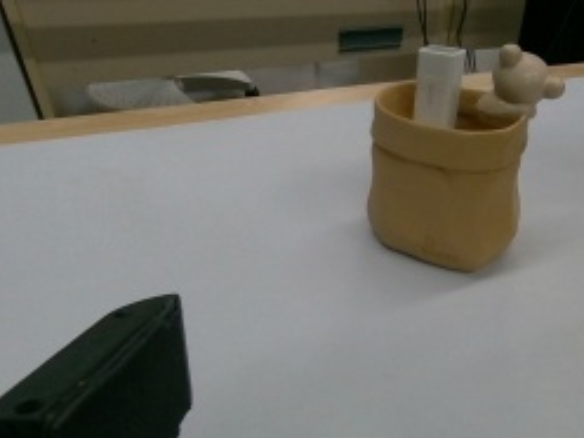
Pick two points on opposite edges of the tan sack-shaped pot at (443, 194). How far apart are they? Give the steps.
Actual size: about 7.2 cm
Edges: (373, 170), (516, 184)
Size in pixels = sqrt((516 - 373)^2 + (184 - 170)^2) = 144 px
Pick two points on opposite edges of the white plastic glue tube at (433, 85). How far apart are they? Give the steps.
Actual size: about 1.9 cm
Edges: (417, 83), (457, 88)
Size in pixels = sqrt((457 - 417)^2 + (88 - 83)^2) = 40 px
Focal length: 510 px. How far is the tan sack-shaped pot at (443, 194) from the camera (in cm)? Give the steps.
Distance from the camera = focal length * actual size / size in pixels = 510 * 7.2 / 144 = 25.5 cm
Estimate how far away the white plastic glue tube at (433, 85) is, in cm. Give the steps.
Distance from the camera = focal length * actual size / size in pixels = 510 * 1.9 / 40 = 24.2 cm
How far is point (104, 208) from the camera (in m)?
0.303
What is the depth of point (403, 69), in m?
1.579
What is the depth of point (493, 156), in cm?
23.5
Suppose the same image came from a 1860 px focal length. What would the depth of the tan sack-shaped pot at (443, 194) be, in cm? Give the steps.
Distance from the camera = focal length * actual size / size in pixels = 1860 * 7.2 / 144 = 93.0 cm
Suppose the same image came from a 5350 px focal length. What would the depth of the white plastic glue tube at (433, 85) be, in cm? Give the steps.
Distance from the camera = focal length * actual size / size in pixels = 5350 * 1.9 / 40 = 254.1 cm
